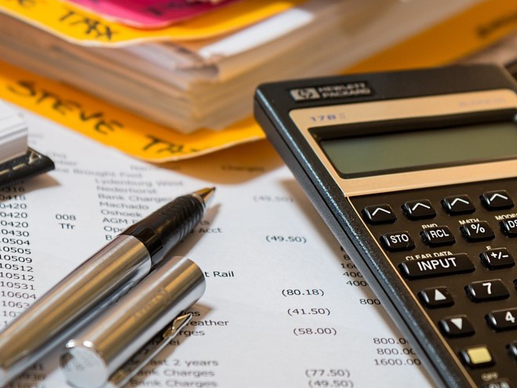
(1) How wide do my fingers need to spread to hold the pen cap?
Solution: 1.4 centimetres
(2) Estimate the distance from the camera to the black calculator casing.
A. 6.3 centimetres
B. 11.7 centimetres
C. 21.5 centimetres
D. 39.6 centimetres
Solution: D. 39.6 centimetres
